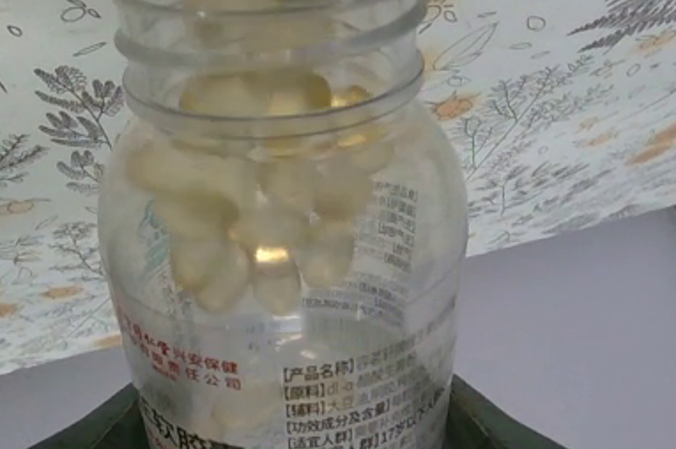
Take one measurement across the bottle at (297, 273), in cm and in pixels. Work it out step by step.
Real span ~ 4.4 cm
Edges: (107, 273), (459, 273)
Span in pixels = 459 - 107 = 352 px
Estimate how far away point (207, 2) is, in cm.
7.1
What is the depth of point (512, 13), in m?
0.210
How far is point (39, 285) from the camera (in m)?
0.346
